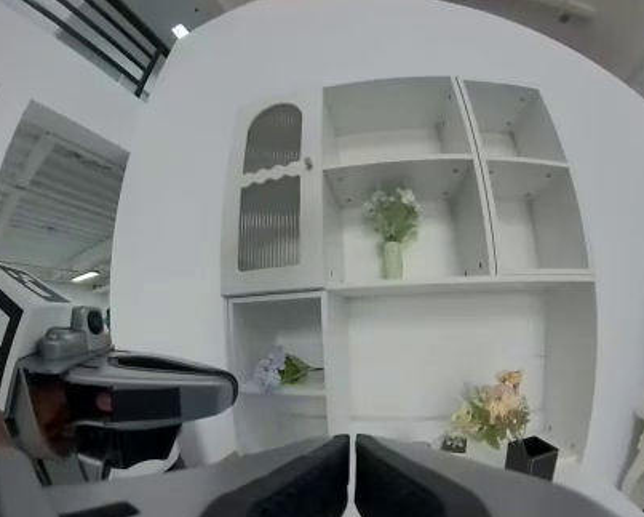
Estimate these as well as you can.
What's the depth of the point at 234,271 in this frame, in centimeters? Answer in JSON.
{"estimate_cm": 64.6}
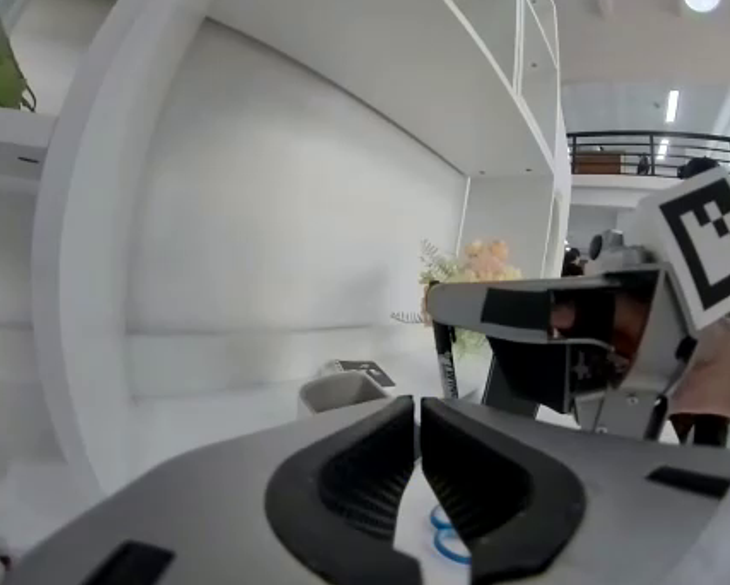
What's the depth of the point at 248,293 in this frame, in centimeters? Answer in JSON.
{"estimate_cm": 38.3}
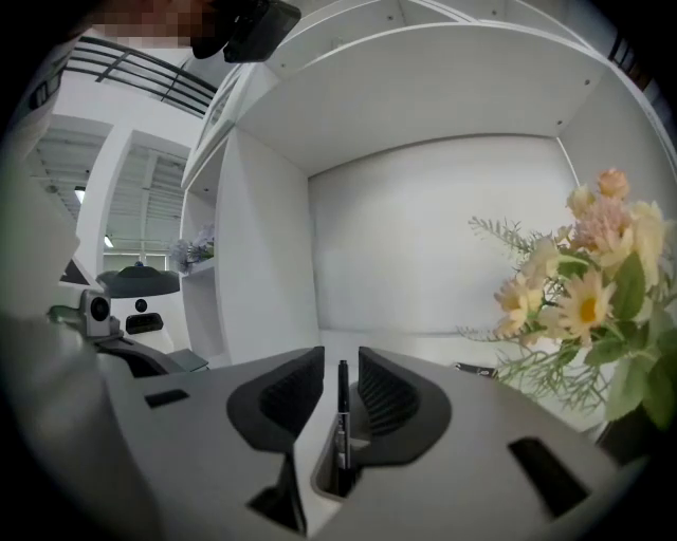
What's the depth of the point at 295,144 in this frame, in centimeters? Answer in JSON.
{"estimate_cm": 28.4}
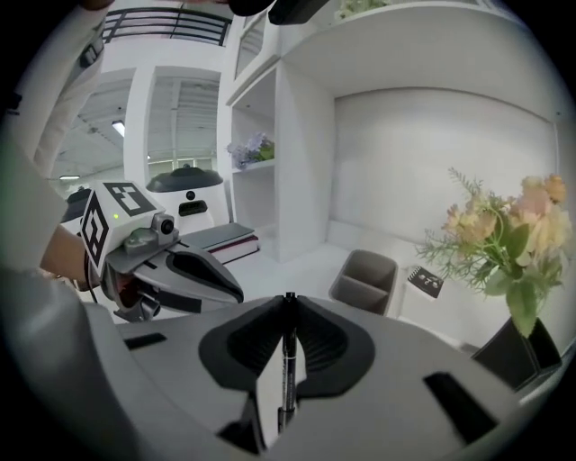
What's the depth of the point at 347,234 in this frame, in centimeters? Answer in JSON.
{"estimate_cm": 43.7}
